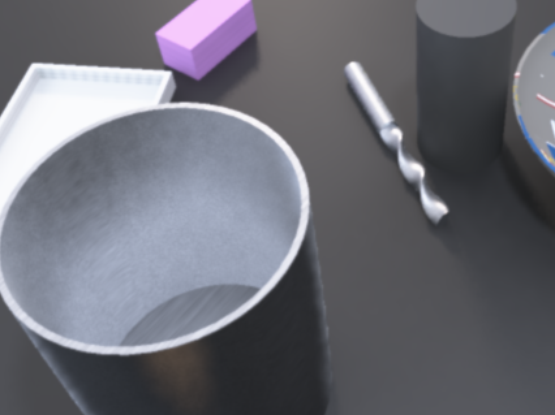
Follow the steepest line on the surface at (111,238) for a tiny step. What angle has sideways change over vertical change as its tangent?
1 degree
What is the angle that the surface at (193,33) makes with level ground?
0 degrees
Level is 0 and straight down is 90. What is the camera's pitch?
50 degrees
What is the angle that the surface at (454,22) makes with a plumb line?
90 degrees
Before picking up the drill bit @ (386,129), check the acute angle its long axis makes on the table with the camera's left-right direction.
72 degrees
